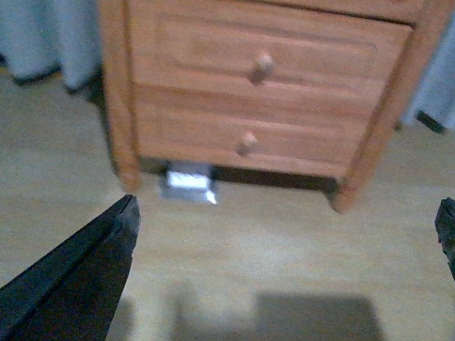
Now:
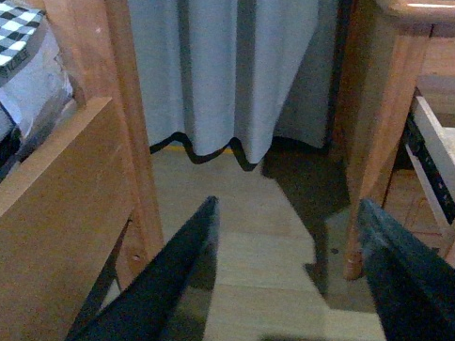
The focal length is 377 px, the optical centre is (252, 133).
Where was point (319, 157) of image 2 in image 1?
hidden
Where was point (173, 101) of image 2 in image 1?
hidden
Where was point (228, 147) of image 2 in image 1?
hidden
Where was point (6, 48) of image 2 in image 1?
out of view
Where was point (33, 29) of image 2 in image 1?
out of view
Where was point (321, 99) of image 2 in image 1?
hidden
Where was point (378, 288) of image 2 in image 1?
on the gripper
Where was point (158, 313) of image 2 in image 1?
on the gripper
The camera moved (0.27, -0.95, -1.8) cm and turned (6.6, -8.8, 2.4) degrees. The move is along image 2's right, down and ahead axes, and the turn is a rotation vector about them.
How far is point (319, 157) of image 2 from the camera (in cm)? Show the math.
Same point in image 1: hidden, so can't triangulate
Estimated depth ≈ 101.0 cm
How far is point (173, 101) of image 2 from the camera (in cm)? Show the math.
Same point in image 1: hidden, so can't triangulate
Estimated depth ≈ 88.8 cm
